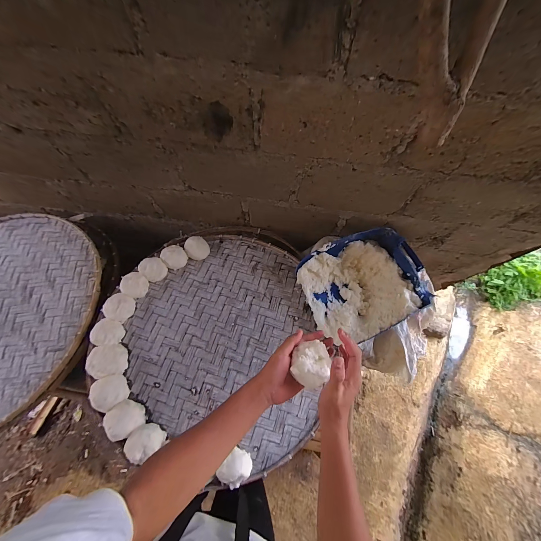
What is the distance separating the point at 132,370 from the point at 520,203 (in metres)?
1.110

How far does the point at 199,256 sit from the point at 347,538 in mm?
752

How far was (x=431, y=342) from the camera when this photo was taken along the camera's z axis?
1.336 metres

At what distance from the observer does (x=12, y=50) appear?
42.6cm

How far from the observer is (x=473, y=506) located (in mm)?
1062

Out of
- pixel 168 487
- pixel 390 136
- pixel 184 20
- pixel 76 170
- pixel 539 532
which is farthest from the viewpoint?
pixel 539 532

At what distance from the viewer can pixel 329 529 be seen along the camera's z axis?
35.7cm

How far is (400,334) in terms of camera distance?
2.439 feet

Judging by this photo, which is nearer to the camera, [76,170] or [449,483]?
[76,170]

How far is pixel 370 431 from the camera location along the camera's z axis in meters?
1.179

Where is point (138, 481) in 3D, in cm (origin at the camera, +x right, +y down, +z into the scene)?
(-17.2, 27.6, 31.7)

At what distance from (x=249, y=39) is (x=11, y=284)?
0.950 meters

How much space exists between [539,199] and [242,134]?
2.410 ft

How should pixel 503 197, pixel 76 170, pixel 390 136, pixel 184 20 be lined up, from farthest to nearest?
pixel 76 170
pixel 503 197
pixel 390 136
pixel 184 20

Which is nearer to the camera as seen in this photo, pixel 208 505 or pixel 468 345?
pixel 208 505

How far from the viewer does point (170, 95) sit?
478 millimetres

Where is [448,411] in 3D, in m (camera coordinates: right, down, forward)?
(0.937, 0.740, 1.279)

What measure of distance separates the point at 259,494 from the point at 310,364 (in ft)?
1.575

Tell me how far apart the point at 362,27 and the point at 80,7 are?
413mm

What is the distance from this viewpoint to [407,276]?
28.32 inches

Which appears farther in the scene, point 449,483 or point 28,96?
point 449,483

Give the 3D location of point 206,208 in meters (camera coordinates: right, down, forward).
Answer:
(-0.217, -0.213, 0.831)

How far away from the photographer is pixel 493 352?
1.353 metres
